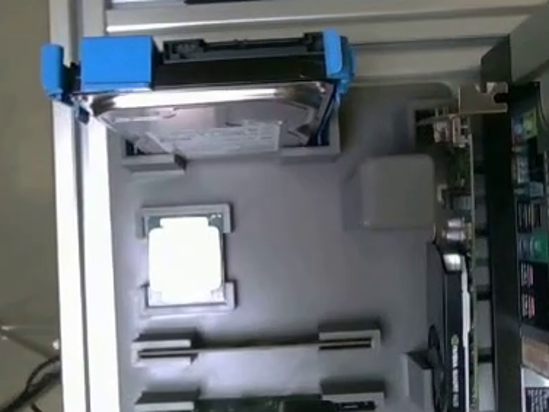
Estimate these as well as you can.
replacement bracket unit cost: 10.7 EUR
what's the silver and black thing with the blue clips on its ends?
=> It's a hard drive in a blue-ended caddy.
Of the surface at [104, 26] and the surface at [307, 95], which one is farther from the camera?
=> the surface at [104, 26]
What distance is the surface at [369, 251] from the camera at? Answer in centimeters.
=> 35.7 cm
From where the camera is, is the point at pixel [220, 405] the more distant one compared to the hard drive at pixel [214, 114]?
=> yes
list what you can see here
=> A hard drive with blue clips, a small square part with a bright white top, circuit boards, a grey fixture with holders, metal profiles and some dark cable.
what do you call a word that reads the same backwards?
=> A palindrome
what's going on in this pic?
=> It's a close overhead view of a grey fixture holding computer parts, with metal profiles around it.
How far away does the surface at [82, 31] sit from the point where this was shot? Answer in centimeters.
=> 37.8 cm
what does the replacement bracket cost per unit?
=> The replacement bracket costs 10.7 EUR per unit.
